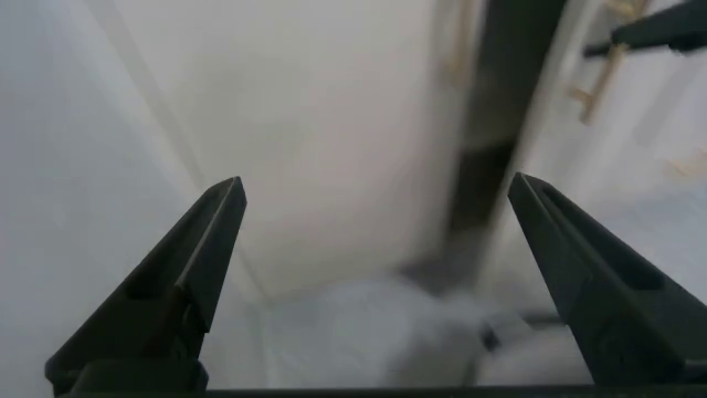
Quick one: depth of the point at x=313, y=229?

It's 803 mm away.

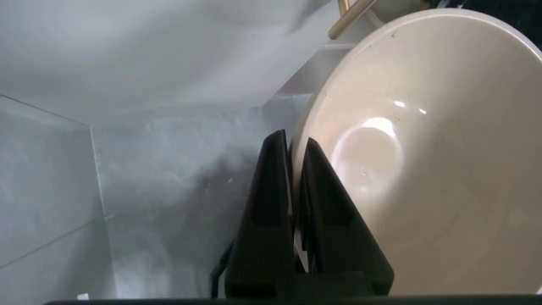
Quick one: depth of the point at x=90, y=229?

It's 628 mm away.

